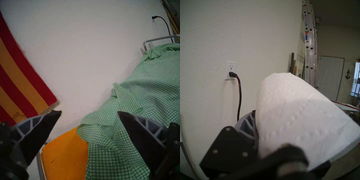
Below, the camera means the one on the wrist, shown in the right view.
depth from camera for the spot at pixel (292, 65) Looks like 119.4 cm.
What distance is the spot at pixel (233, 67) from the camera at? It's about 52.3 cm away.
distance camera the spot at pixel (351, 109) 157.5 cm or so.
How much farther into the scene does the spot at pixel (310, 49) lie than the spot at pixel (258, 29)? The spot at pixel (310, 49) sits 68.7 cm further back.
